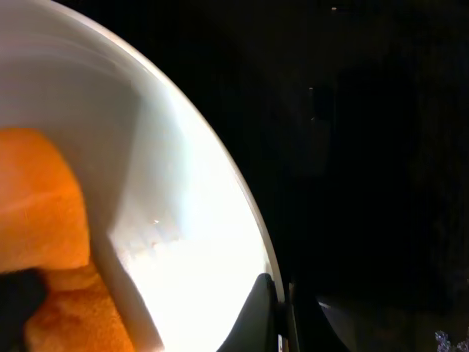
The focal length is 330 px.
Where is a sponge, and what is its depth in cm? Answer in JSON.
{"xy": [20, 211], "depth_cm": 10.4}
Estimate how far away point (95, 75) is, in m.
0.102
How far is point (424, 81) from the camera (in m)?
0.084
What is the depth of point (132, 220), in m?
0.112
